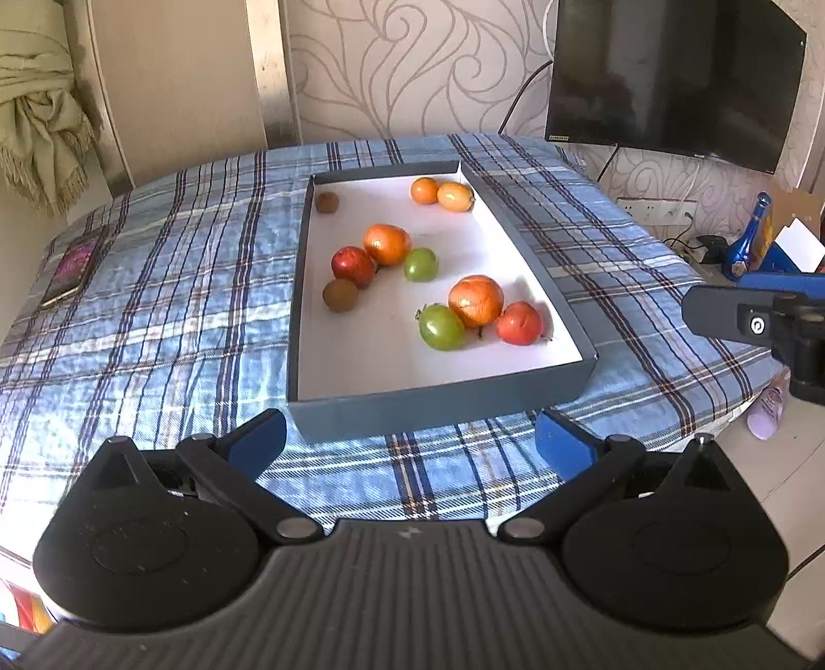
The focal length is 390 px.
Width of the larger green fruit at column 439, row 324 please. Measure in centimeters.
Roughly 2.9 centimeters.

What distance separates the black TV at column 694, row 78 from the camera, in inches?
Somewhere near 21.1 inches.

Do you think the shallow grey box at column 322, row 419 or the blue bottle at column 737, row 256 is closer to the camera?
the shallow grey box

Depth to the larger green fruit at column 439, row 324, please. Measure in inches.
I'd estimate 9.6 inches.

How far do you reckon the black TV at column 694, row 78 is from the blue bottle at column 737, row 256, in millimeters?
The distance is about 606 millimeters.

